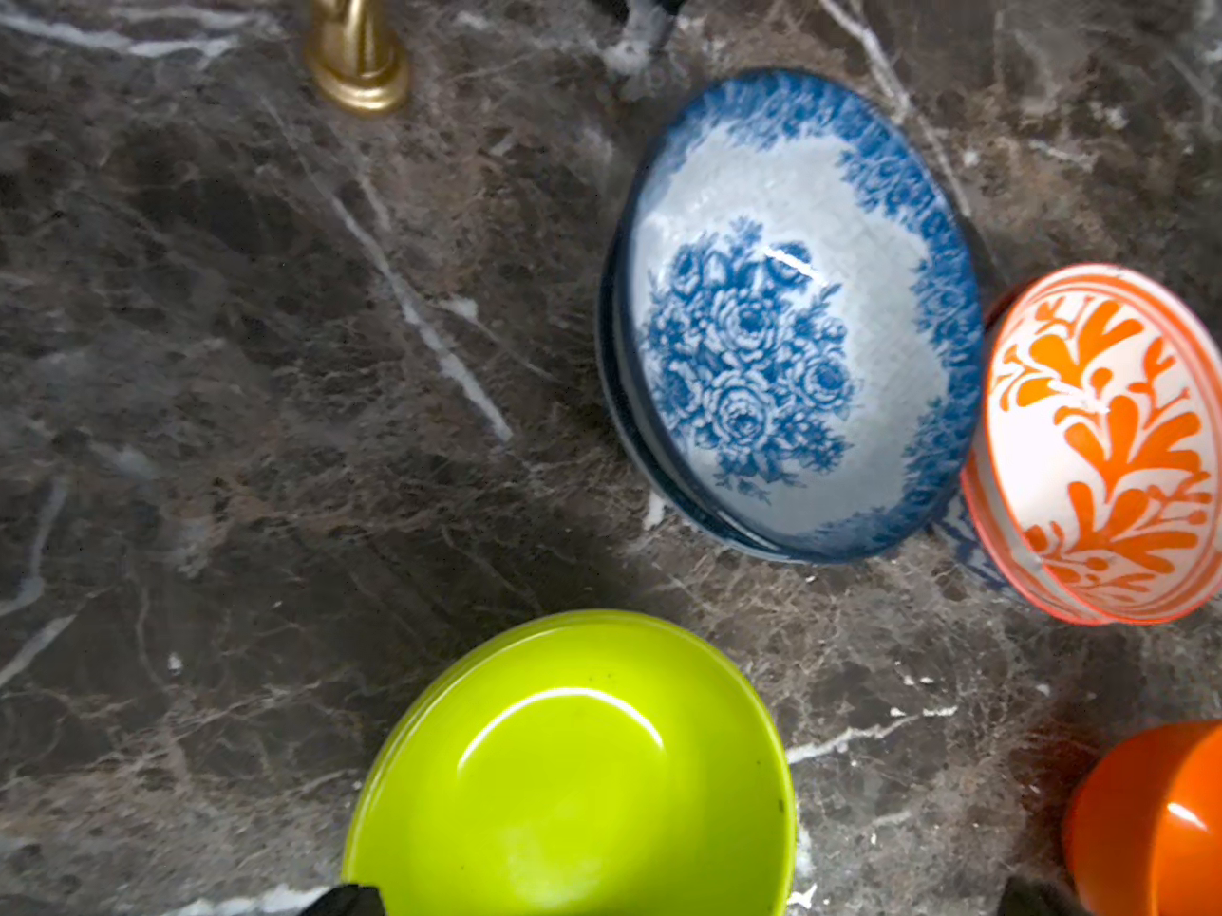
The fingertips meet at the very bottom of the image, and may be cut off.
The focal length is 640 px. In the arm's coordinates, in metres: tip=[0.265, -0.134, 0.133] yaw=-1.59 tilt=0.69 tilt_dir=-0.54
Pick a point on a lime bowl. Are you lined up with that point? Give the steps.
Lime bowl: at (574, 838)
Going straight down, the gripper lands at: (557, 770)
Error right in the image: about 0.006 m
Error up in the image: about -0.020 m
Image right, in the arm's axes = (cos(yaw), sin(yaw)) = (cos(-1.59), sin(-1.59)) = (-0.019, -1.000)
Image up, in the arm's axes = (-sin(yaw), cos(yaw)) = (1.000, -0.019)
Move = error right * image right + error up * image up = 0.006 * (-0.019, -1.000) + (-0.020) * (1.000, -0.019) = (-0.020, -0.006) m
New position = tip + move = (0.265, -0.134) + (-0.020, -0.006) = (0.245, -0.140) m
Distance to move = sqrt((-0.020)^2 + (-0.006)^2) = 0.021 m
Lined up (within 0.02 m)? 0.021 >= 0.02, so no
